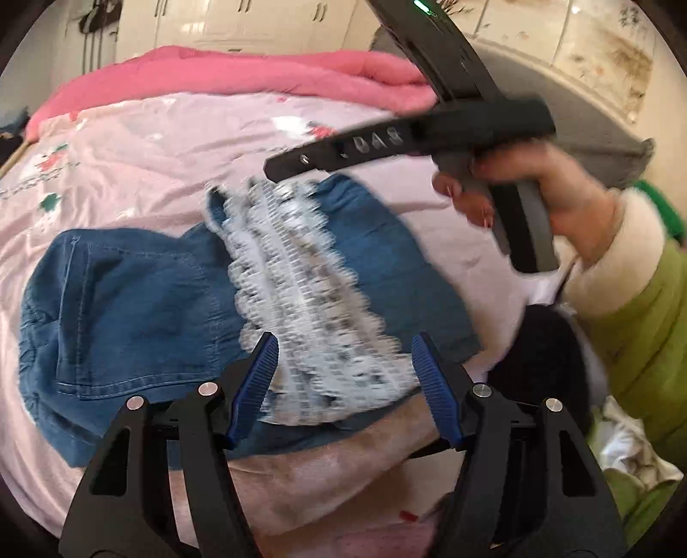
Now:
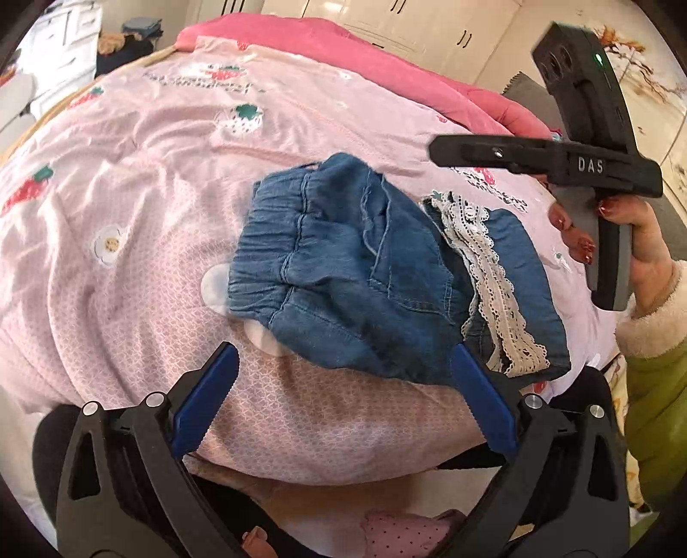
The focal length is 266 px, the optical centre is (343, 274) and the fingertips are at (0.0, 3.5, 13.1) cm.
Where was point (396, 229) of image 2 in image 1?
[120, 288]
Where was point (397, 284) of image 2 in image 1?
[96, 370]
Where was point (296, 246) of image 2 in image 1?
[34, 360]
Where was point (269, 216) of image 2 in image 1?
[23, 335]
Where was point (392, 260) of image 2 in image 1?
[89, 344]
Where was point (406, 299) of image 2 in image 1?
[109, 385]
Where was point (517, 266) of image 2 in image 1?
[368, 235]
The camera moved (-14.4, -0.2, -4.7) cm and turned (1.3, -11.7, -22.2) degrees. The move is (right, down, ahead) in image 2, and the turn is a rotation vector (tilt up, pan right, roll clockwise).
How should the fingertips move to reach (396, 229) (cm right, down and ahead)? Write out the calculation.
Same point in image 1: (120, 288)
Lens distortion: too large to triangulate
Estimated depth ~ 19.0 cm
Right of the camera = (x - centre x) * depth / focal length = (396 - 343) * 19.0 / 266 = 3.8 cm
Down from the camera = (y - centre y) * depth / focal length = (229 - 274) * 19.0 / 266 = -3.2 cm
Offset = (right, down, depth) - fingertips = (3.8, -3.2, 19.0) - (0.0, 3.5, 13.1) = (3.8, -6.7, 5.9) cm
Would closing now pinch that exact spot? no
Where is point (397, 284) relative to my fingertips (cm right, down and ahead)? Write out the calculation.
Same point in image 1: (96, 370)
Lens distortion: too large to triangulate
Estimated depth ~ 15.2 cm
Right of the camera = (x - centre x) * depth / focal length = (397 - 343) * 15.2 / 266 = 3.1 cm
Down from the camera = (y - centre y) * depth / focal length = (284 - 274) * 15.2 / 266 = 0.6 cm
Offset = (right, down, depth) - fingertips = (3.1, 0.6, 15.2) - (0.0, 3.5, 13.1) = (3.1, -2.9, 2.1) cm
Would closing now pinch that exact spot? no
